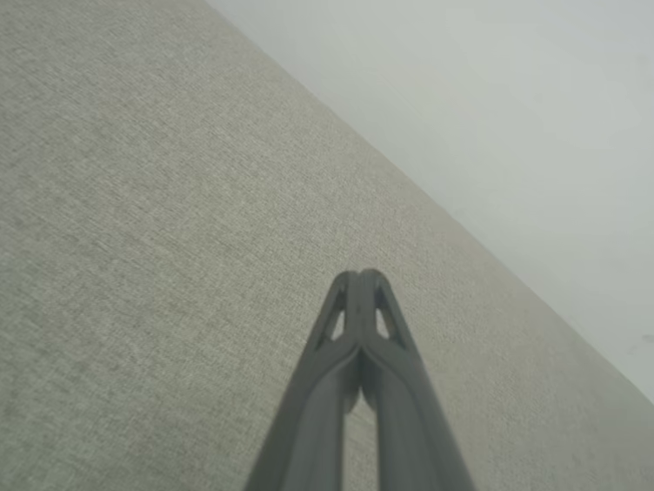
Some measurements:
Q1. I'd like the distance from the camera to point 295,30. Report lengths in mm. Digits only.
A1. 588

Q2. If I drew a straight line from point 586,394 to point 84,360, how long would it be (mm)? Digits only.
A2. 436

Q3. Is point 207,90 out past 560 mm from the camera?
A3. No.

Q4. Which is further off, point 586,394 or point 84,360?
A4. point 586,394

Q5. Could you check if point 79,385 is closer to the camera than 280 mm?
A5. Yes.

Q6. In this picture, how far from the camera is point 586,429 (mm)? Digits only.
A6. 352

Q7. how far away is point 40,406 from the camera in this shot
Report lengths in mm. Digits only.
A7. 150

